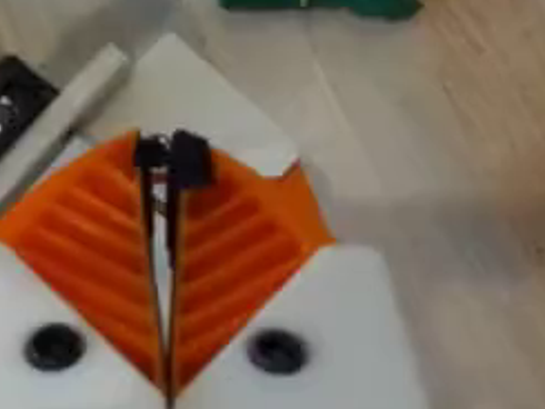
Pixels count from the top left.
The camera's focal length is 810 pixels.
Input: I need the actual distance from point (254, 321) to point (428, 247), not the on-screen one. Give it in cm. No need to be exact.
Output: 26 centimeters
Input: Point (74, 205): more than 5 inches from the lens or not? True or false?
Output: true
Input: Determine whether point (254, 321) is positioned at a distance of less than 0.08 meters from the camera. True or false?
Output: false
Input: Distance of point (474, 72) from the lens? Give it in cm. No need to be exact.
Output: 40 centimeters
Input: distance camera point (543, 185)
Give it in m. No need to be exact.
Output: 0.40 meters
